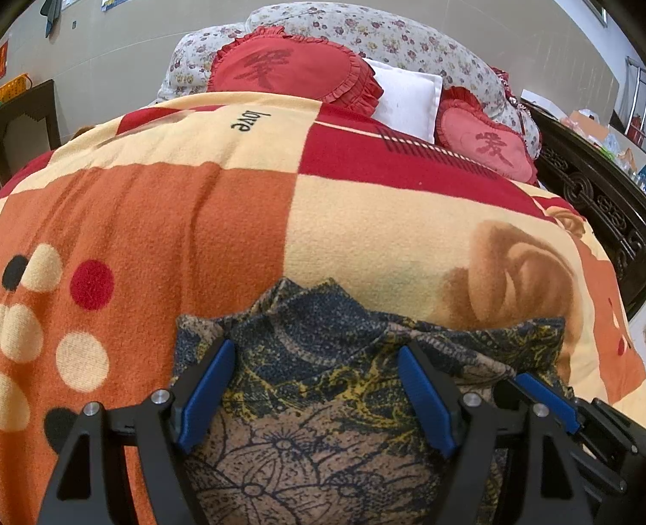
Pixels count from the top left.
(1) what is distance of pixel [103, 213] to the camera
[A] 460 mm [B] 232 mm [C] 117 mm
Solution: [C] 117 mm
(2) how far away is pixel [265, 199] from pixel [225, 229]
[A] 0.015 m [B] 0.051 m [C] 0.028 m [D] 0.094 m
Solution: [C] 0.028 m
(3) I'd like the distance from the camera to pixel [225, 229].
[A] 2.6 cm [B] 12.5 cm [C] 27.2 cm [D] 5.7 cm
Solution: [B] 12.5 cm
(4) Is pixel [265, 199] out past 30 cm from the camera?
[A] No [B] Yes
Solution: [A] No
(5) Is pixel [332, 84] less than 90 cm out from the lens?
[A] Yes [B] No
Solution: [A] Yes
